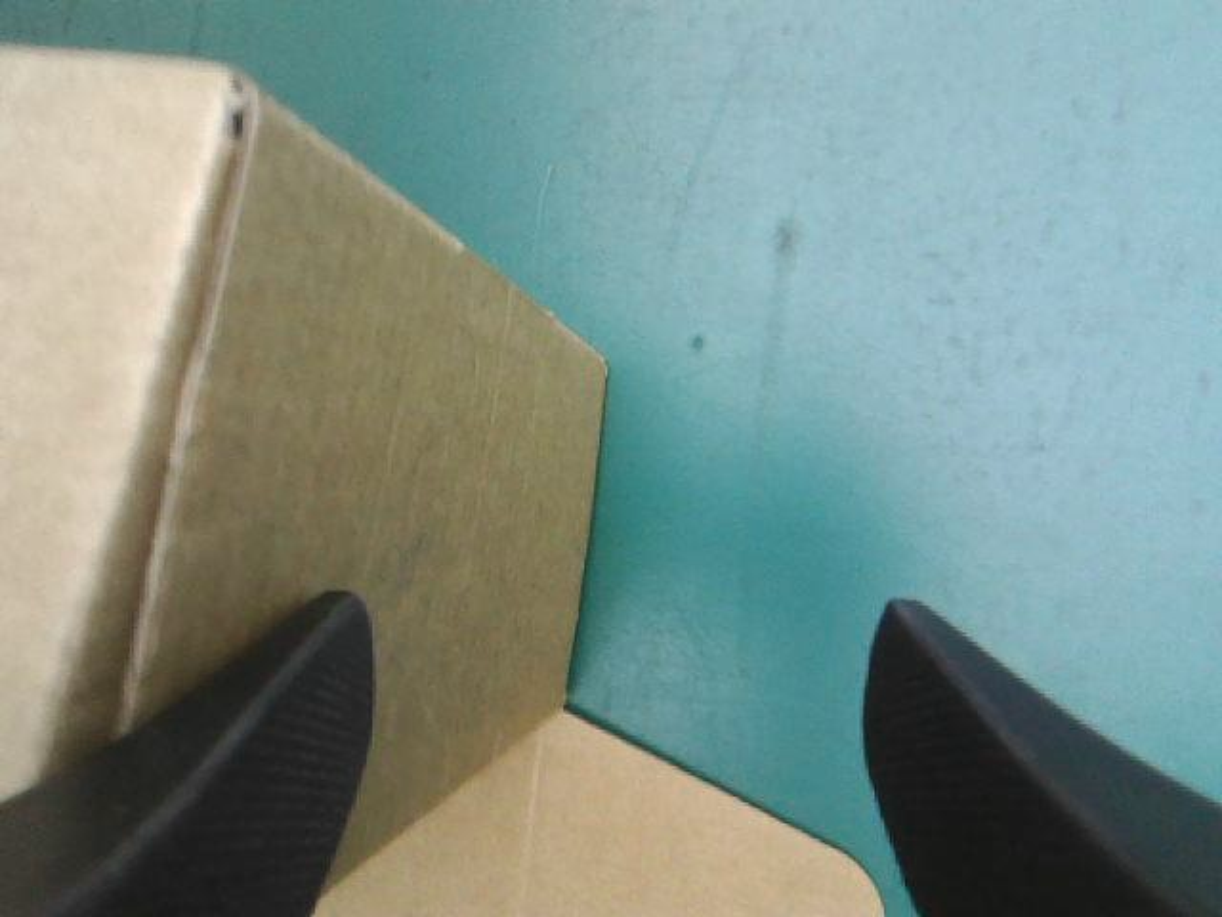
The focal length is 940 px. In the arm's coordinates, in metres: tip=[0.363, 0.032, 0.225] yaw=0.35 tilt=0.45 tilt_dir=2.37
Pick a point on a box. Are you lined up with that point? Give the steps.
Box: at (277, 396)
Going straight down, the gripper lands at: (716, 552)
Gap right in the image ≈ -0.037 m
Gap up in the image ≈ 0.033 m
Image right, in the arm's axes = (cos(yaw), sin(yaw)) = (cos(0.35), sin(0.35)) = (0.939, 0.343)
Image up, in the arm's axes = (-sin(yaw), cos(yaw)) = (-0.343, 0.939)
Move = gap right × image right + gap up × image up = -0.037 × (0.939, 0.343) + 0.033 × (-0.343, 0.939) = (-0.046, 0.018) m
Target = tip + move = (0.363, 0.032) + (-0.046, 0.018) = (0.317, 0.050) m
Length of the move = √((-0.046)² + 0.018²) = 0.049 m
Lined up (within 0.02 m)? 0.049 ≥ 0.02, so no
